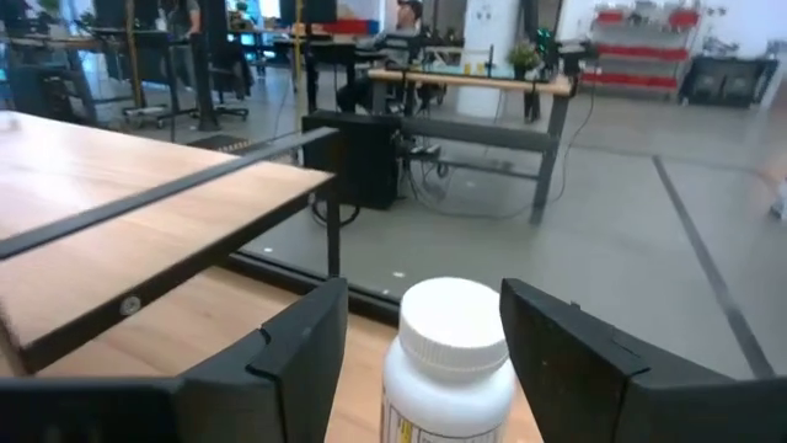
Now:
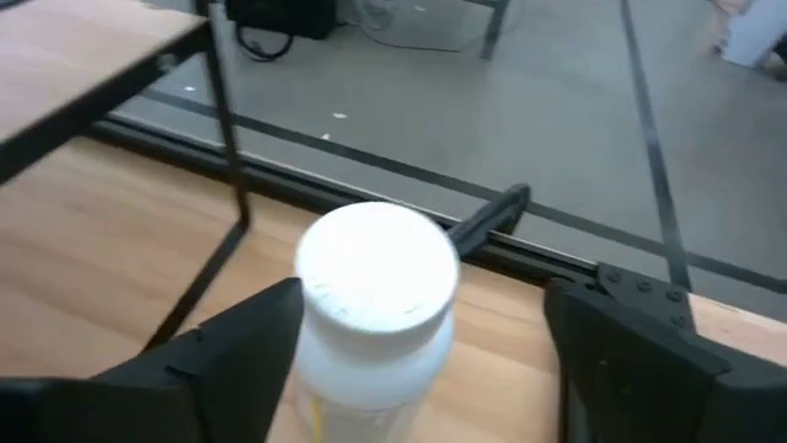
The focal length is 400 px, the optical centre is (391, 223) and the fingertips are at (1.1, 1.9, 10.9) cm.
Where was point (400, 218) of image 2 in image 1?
[468, 288]
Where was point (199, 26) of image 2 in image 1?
[331, 176]
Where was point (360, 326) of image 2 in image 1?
[442, 343]
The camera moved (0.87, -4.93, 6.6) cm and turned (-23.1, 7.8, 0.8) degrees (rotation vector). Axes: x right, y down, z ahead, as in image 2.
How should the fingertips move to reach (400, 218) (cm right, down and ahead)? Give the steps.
Match in image 1: (468, 288)
Lens distortion: small
Corrected for the turn = (468, 288) rotated by (23.1, -7.8, -0.8) degrees = (412, 124)
Disparity in y = 124 - 218 = -94 px
Pixels from centre = 124 - 223 = -99 px
Depth = (focal length × move down - pixels from centre × move ahead) / disparity = (400 × (-4.93) - (-99) × 6.6) / (-94) = (-1972 - (-653.4)) / (-94) = -1318.6 / (-94) = 14.0 cm
Right of the camera = (x - centre x) × depth / focal length = (400 - 391) × 14.0 / 400 = 0.3 cm
Down from the camera = (y - centre y) × depth / focal length = (218 - 223) × 14.0 / 400 = -0.2 cm
Offset = (right, down, depth) - fingertips = (0.3, -0.2, 14.0) - (1.1, 1.9, 10.9) = (-0.8, -2.1, 3.1) cm
Between the fingers? no
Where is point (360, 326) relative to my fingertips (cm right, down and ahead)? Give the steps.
Match in image 1: (442, 343)
Lens distortion: small
Corrected for the turn = (442, 343) rotated by (23.1, -7.8, -0.8) degrees = (386, 177)
Disparity in y = 177 - 326 = -149 px
Pixels from centre = 177 - 223 = -46 px
Depth = (focal length × move down - pixels from centre × move ahead) / disparity = (400 × (-4.93) - (-46) × 6.6) / (-149) = (-1972 - (-303.6)) / (-149) = -1668.4 / (-149) = 11.2 cm
Right of the camera = (x - centre x) × depth / focal length = (360 - 391) × 11.2 / 400 = -0.9 cm
Down from the camera = (y - centre y) × depth / focal length = (326 - 223) × 11.2 / 400 = 2.9 cm
Offset = (right, down, depth) - fingertips = (-0.9, 2.9, 11.2) - (1.1, 1.9, 10.9) = (-2.0, 1.0, 0.3) cm
Between the fingers? maybe
